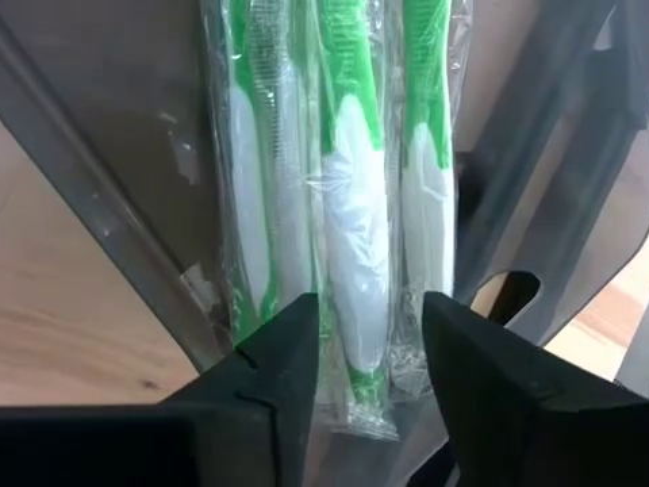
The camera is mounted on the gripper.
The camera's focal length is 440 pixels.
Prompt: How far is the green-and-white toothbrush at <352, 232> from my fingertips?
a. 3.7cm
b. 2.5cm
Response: b

